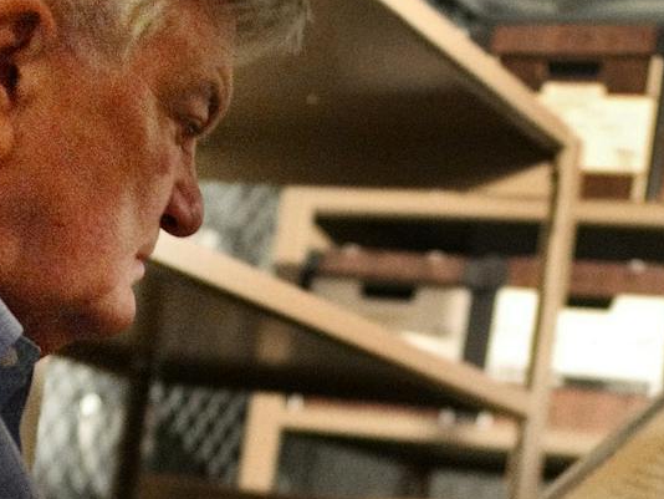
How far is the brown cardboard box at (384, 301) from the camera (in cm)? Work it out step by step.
Endpoints: (297, 281), (469, 296)
True size ≈ 30.2 cm
Size in pixels = √((469 - 297)² + (296 - 281)²) = 173 px
Focal length ≈ 1550 px
Distance from the camera = focal length × true size / size in pixels = 1550 × 30.2 / 173 = 270.6 cm
